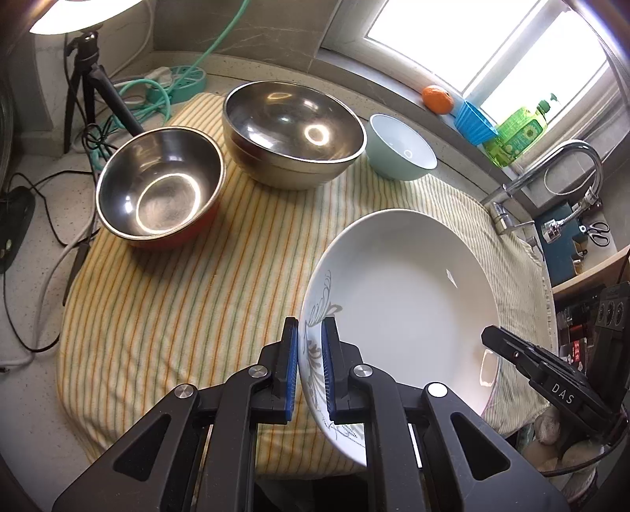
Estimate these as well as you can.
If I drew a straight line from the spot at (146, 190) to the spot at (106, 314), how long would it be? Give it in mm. Around 114 mm
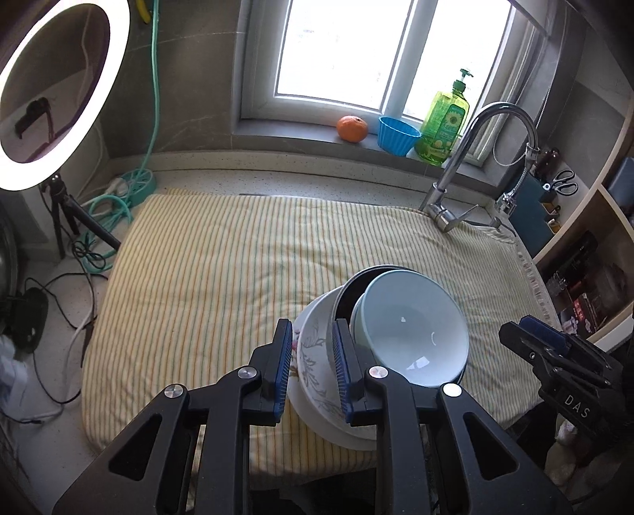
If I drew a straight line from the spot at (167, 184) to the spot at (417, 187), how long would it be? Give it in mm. Around 626 mm
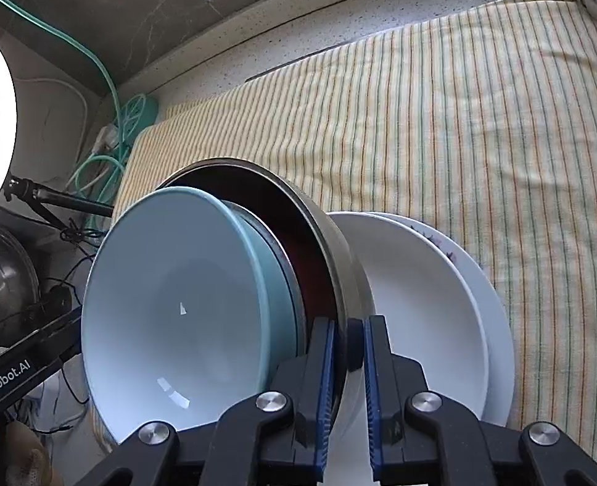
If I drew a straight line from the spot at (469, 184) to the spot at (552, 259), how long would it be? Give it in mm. Around 76 mm
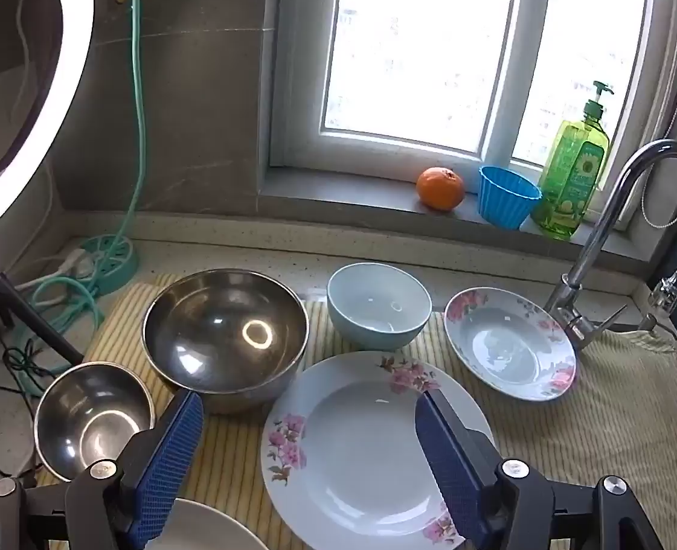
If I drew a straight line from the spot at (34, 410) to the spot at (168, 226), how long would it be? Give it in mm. Around 341 mm
